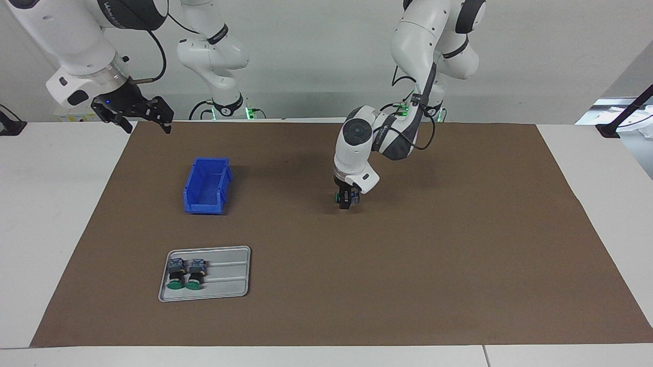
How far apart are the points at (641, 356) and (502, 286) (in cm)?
35.0
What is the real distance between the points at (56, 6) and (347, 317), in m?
0.833
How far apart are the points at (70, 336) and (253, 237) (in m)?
0.499
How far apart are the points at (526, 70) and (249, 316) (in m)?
1.978
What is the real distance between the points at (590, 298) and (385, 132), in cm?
73.9
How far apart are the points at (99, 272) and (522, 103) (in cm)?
234.7
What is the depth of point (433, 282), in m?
0.880
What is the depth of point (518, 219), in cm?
100.4
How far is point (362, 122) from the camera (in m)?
0.730
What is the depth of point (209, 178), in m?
1.074
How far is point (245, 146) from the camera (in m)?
1.168
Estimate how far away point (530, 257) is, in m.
0.932
